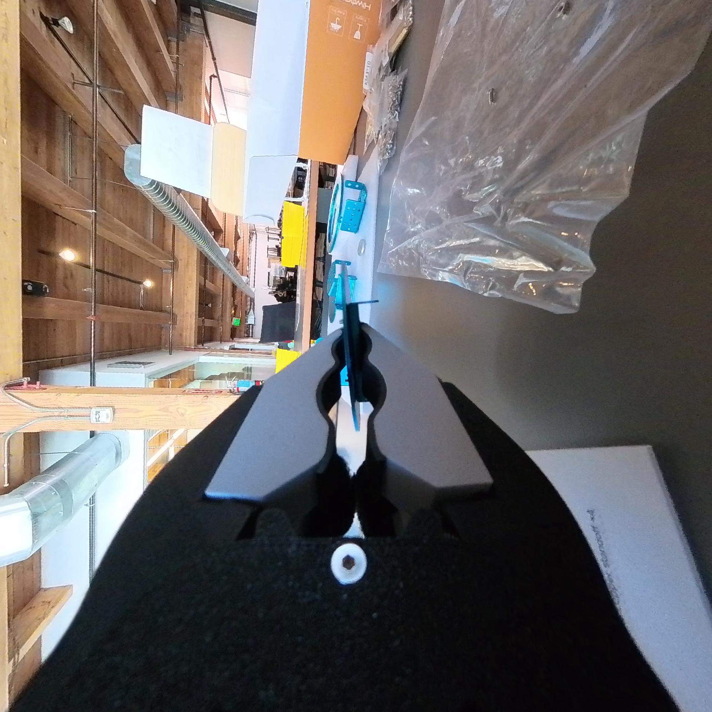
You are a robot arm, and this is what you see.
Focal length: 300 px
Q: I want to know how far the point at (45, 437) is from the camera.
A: Close to 312 centimeters.
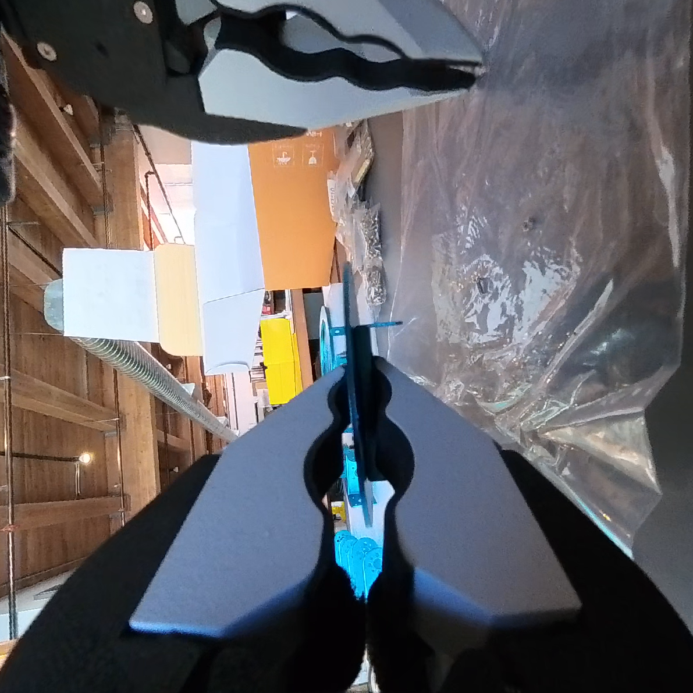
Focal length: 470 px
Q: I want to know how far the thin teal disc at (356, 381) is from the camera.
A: Close to 12 centimeters.
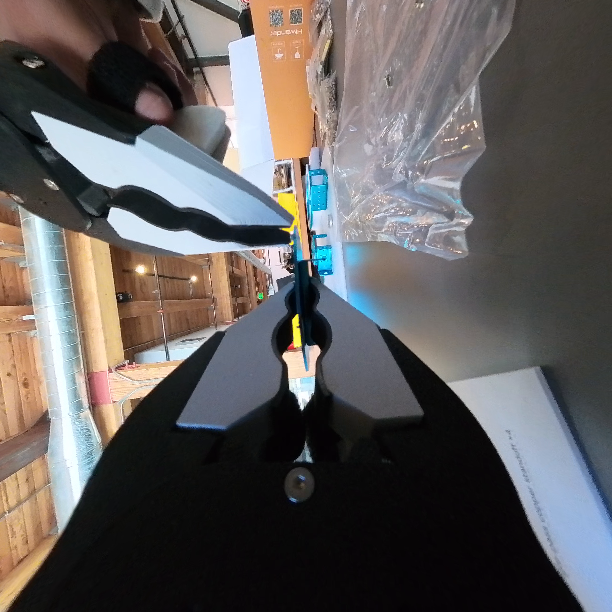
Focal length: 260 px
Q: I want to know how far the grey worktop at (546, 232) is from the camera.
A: Close to 7 centimeters.
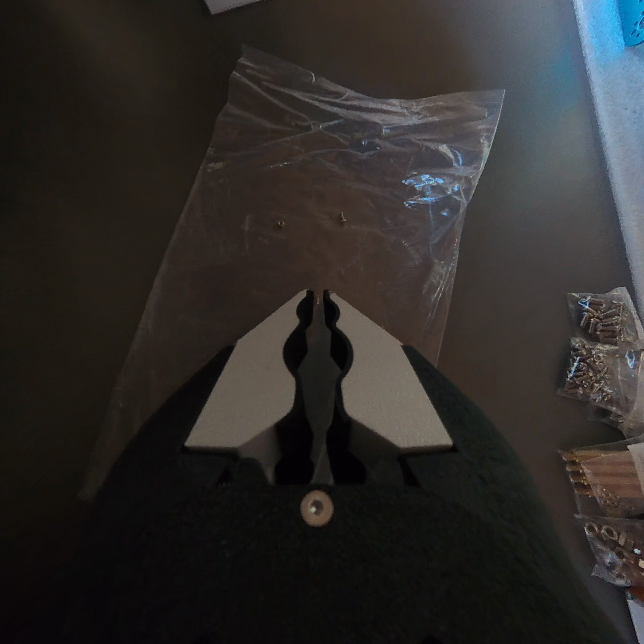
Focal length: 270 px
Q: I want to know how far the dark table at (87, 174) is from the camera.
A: Close to 17 centimeters.
